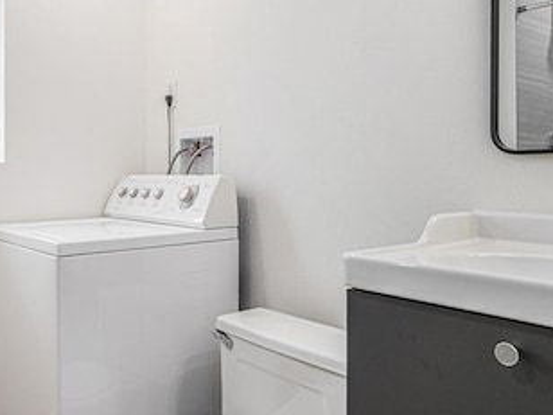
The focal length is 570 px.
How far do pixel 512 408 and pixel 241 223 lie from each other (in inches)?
49.9

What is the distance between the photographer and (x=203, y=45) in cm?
222

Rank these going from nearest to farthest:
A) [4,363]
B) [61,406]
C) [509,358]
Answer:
[509,358] < [61,406] < [4,363]

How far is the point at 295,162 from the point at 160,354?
756mm

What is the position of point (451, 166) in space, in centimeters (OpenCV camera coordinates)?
(44, -11, 155)

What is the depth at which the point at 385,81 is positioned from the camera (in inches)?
65.7

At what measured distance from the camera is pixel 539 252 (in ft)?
4.36

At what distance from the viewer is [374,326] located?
1139 millimetres

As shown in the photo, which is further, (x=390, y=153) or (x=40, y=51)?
(x=40, y=51)

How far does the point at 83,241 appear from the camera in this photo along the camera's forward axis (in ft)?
5.19

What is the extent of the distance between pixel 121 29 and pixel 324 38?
1.07 meters

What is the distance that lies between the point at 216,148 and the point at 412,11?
2.87 feet

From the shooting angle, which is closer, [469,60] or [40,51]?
[469,60]

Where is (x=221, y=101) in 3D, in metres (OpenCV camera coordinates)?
(-0.22, -0.41, 2.16)

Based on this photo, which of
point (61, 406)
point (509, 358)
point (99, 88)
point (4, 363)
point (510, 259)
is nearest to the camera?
point (509, 358)

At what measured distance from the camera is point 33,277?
1.65 meters

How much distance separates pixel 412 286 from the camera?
42.2 inches

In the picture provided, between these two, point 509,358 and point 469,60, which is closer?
point 509,358

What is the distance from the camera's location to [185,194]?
200 centimetres

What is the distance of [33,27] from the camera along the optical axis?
2.14 m

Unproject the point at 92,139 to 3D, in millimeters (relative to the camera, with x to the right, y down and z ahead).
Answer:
(-789, -293, 2342)

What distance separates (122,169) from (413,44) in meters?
1.38

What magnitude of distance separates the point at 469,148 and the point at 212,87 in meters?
1.04
